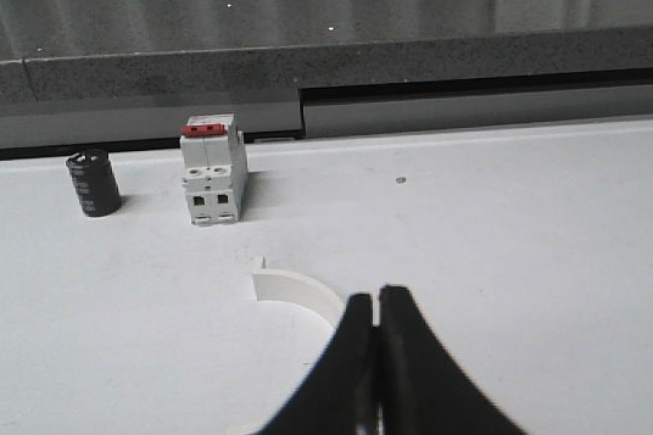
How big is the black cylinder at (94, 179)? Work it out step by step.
True size ≈ 5.2 cm
Edge pixels: (84, 151), (107, 214)
Apparent size = √((107 - 84)² + (214 - 151)²) = 67 px
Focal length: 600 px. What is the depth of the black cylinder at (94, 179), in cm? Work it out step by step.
Distance = focal length × true size / apparent size = 600 × 5.2 / 67 = 46.6 cm
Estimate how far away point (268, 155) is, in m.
0.560
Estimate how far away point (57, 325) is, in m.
0.372
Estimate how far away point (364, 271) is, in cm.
40.6
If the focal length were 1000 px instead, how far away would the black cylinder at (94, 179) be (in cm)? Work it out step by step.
Distance = focal length × true size / apparent size = 1000 × 5.2 / 67 = 77.6 cm
